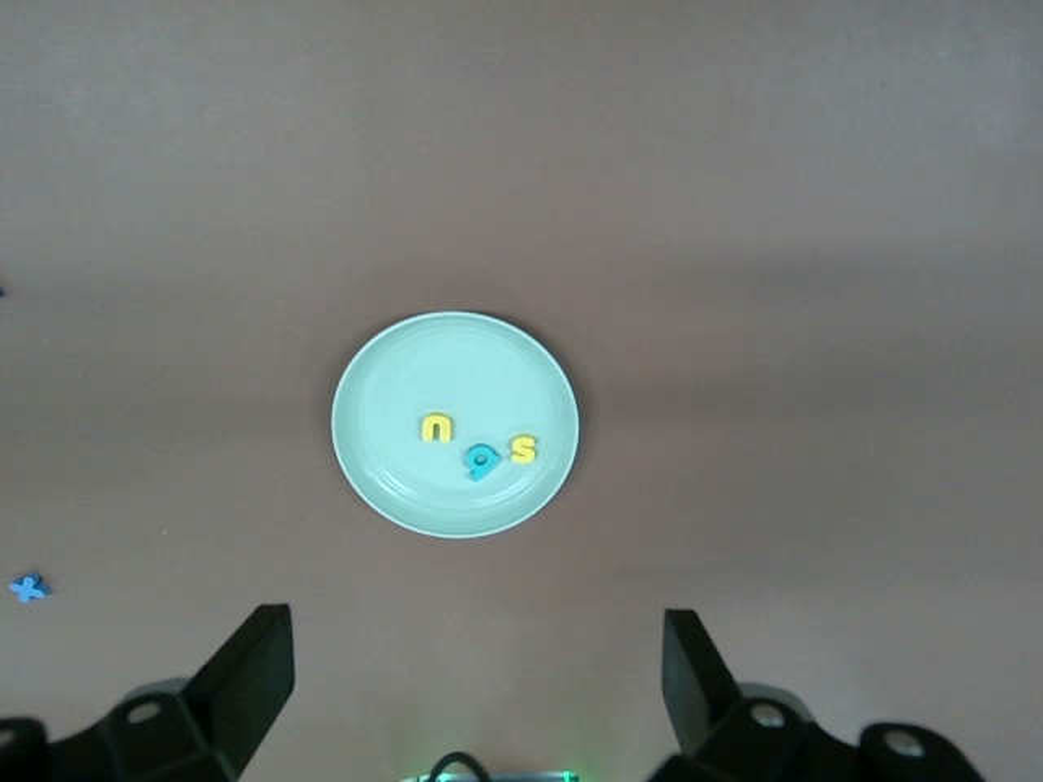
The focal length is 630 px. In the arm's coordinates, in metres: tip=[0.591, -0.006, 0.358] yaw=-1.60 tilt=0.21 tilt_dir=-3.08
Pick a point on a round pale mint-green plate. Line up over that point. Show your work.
Round pale mint-green plate: at (468, 367)
Where the gripper would land: (497, 330)
Error right in the image ≈ -0.025 m
Error up in the image ≈ -0.034 m
Image right, in the arm's axes = (cos(yaw), sin(yaw)) = (cos(-1.60), sin(-1.60)) = (-0.029, -1.000)
Image up, in the arm's axes = (-sin(yaw), cos(yaw)) = (1.000, -0.029)
Move = error right × image right + error up × image up = -0.025 × (-0.029, -1.000) + (-0.034) × (1.000, -0.029) = (-0.033, 0.026) m
Goal = tip + move = (0.591, -0.006) + (-0.033, 0.026) = (0.558, 0.020) m
Distance to move = √((-0.033)² + 0.026²) = 0.042 m
Already lined up (within 0.02 m)? 0.042 ≥ 0.02, so no
